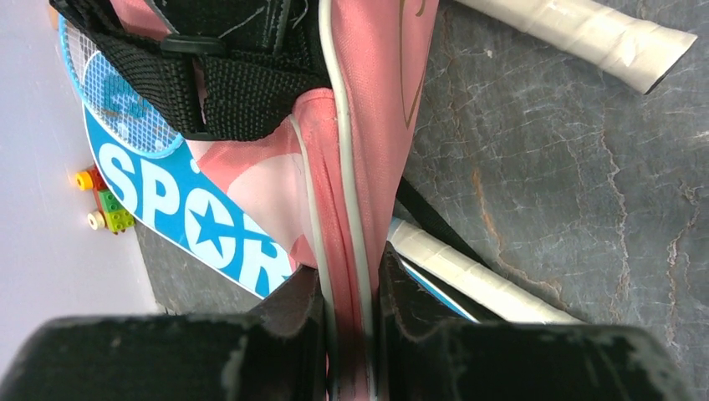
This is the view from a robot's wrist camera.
> Distance between the spot at (74, 96) and the spot at (461, 291) please
Use cm.
59.1 cm
> Which object lies further away from the lens, the spot at (437, 271) or the spot at (108, 135)?
the spot at (108, 135)
> What's the z-distance of the spot at (196, 175) from the camera? Use cm.
42.6 cm
> What's nearer the camera in this picture, the spot at (461, 291) or the spot at (74, 96)?
the spot at (461, 291)
